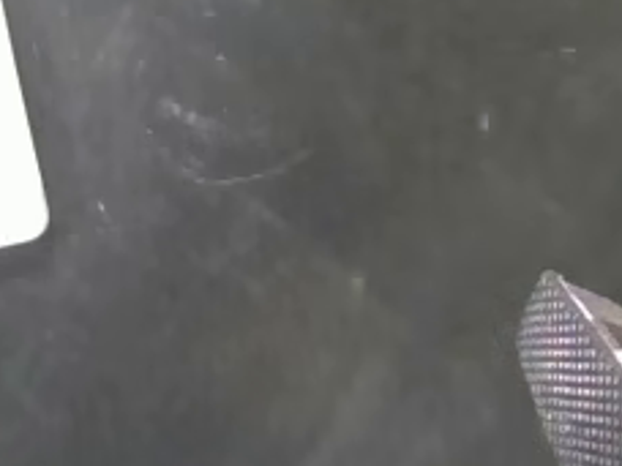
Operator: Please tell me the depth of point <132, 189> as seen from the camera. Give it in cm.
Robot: 23.0 cm
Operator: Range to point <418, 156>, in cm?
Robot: 23.2 cm
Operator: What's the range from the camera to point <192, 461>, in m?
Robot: 0.230 m
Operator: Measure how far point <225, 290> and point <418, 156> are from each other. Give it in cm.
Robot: 5.8 cm
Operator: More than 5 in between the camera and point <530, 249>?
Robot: Yes
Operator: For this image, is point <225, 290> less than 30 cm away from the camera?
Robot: Yes
